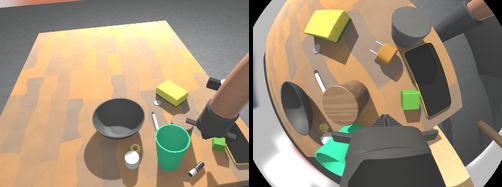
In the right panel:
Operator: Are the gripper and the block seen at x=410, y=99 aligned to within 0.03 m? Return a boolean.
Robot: false
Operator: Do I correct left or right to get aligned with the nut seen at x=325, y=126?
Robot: left
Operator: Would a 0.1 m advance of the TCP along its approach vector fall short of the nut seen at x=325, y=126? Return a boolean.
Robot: false
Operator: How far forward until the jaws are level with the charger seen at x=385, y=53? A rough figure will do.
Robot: 0.03 m
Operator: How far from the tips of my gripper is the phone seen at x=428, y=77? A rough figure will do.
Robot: 0.11 m
